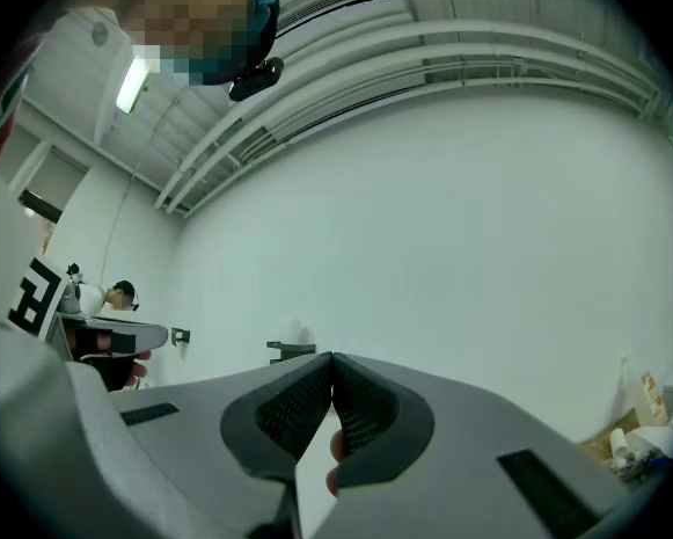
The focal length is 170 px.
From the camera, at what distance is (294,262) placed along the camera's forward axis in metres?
0.795

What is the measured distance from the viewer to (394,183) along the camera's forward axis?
0.721m

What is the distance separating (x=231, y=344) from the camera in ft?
2.635

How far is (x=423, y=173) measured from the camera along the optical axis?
67.7 centimetres

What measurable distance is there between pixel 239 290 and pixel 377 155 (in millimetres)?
1063

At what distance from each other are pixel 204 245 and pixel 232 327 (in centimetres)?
95.4

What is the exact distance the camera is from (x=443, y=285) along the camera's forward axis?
0.503 meters

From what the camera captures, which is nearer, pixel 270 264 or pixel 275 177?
pixel 270 264

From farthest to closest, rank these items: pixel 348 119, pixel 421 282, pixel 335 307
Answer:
pixel 348 119 > pixel 335 307 > pixel 421 282

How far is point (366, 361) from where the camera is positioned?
9.4 centimetres

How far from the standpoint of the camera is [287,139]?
1.164 meters

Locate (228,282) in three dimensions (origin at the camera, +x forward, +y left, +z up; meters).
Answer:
(0.982, 0.669, -0.079)

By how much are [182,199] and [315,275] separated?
2609mm

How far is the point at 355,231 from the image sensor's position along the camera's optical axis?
2.353ft

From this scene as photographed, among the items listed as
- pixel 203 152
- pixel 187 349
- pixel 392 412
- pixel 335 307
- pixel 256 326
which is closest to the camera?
pixel 392 412

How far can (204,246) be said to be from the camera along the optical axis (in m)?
1.327

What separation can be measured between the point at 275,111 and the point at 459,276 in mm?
1495

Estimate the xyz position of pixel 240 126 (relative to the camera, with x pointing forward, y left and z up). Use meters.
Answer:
(1.188, 0.861, 1.285)

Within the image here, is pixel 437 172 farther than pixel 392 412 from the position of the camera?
Yes

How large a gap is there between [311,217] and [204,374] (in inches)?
45.02

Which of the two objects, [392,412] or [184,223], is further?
[184,223]

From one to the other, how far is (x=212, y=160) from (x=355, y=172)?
1369 mm

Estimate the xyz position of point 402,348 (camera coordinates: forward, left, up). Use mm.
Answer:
(492, -204, -243)
